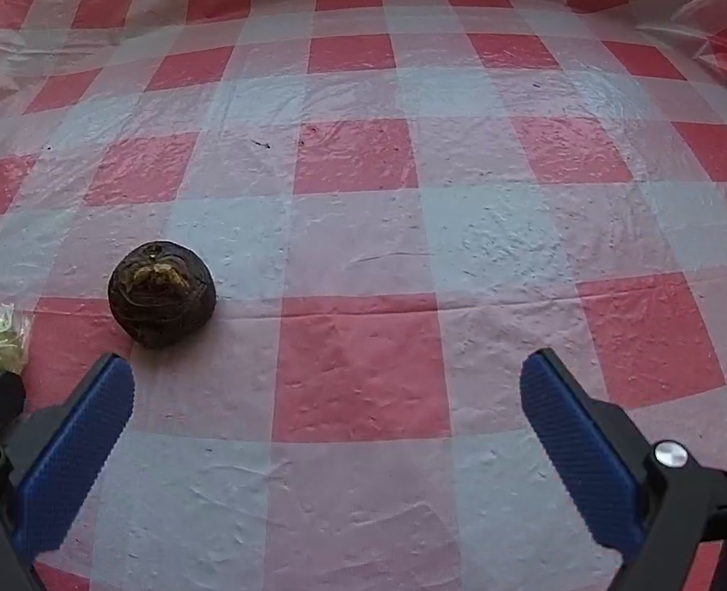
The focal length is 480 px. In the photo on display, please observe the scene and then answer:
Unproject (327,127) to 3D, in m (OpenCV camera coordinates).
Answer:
(-0.018, -0.088, 0.239)

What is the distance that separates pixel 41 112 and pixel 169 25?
0.14 metres

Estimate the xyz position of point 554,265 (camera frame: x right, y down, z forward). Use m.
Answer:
(0.078, -0.010, 0.183)

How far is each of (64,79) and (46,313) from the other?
24.7cm

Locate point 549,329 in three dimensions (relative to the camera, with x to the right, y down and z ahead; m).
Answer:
(0.069, 0.014, 0.167)

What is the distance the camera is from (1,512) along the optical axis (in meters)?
0.05

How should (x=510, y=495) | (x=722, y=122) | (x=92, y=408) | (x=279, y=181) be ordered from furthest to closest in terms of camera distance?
(x=722, y=122) > (x=279, y=181) > (x=510, y=495) > (x=92, y=408)

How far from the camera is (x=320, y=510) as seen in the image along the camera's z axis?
0.441ft

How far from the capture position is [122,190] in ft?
0.71

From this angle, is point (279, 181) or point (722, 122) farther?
point (722, 122)

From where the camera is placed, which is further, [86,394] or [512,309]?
[512,309]

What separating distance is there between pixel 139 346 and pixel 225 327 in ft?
0.12

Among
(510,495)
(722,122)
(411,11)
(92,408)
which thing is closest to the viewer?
(92,408)

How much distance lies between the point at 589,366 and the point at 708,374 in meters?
0.06

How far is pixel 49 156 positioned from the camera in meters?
0.24

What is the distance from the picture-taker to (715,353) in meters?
0.15

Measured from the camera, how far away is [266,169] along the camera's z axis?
0.22 meters

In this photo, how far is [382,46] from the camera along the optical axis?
293 mm

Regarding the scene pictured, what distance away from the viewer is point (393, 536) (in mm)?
129

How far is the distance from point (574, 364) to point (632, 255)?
6.4 centimetres

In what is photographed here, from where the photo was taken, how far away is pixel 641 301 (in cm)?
17.1

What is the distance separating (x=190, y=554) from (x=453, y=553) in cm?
7.8

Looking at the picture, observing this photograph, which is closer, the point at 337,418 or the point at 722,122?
the point at 337,418
